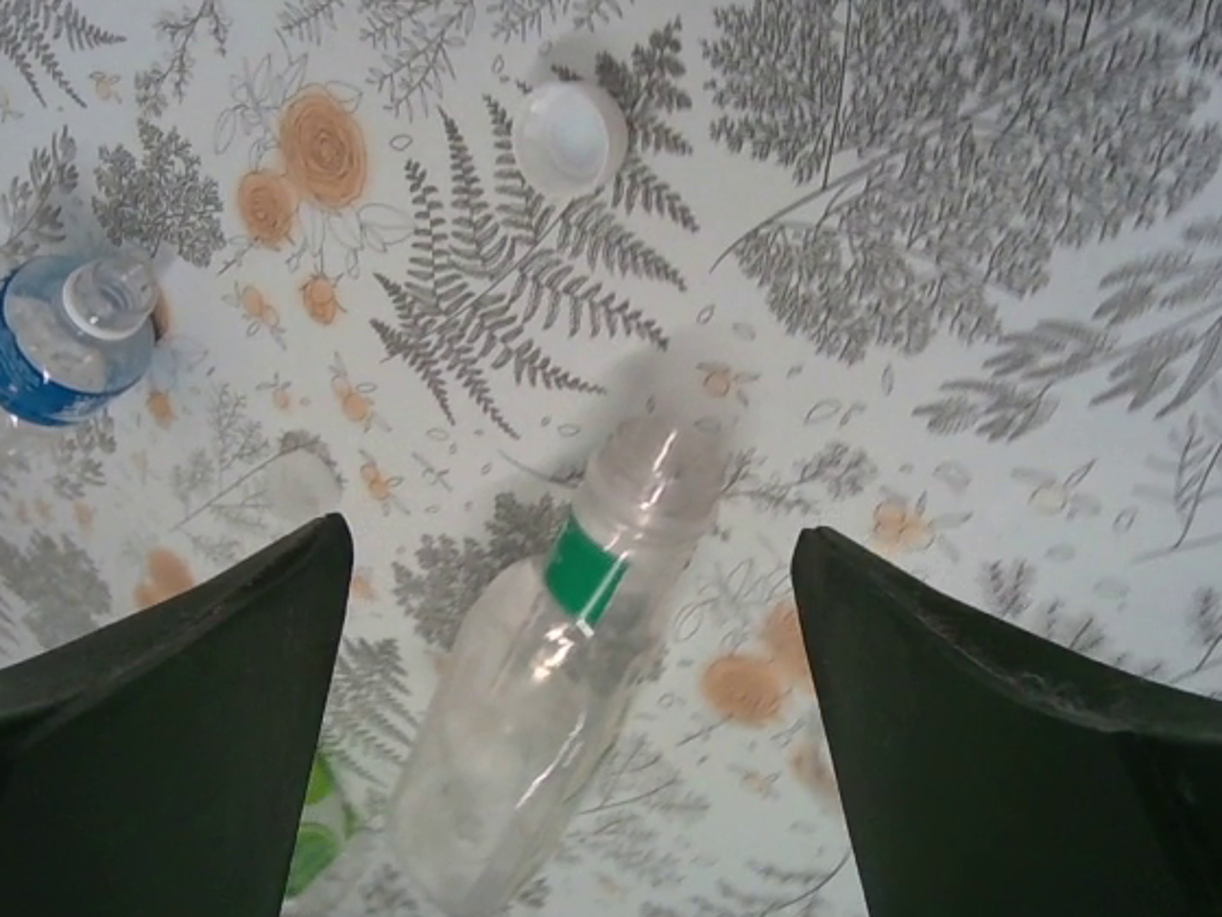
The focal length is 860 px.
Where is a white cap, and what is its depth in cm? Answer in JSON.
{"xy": [568, 129], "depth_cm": 23.8}
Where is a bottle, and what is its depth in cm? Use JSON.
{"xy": [60, 341], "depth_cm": 33.9}
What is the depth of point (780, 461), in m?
0.258
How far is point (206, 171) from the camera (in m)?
0.330
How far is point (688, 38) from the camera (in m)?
0.221
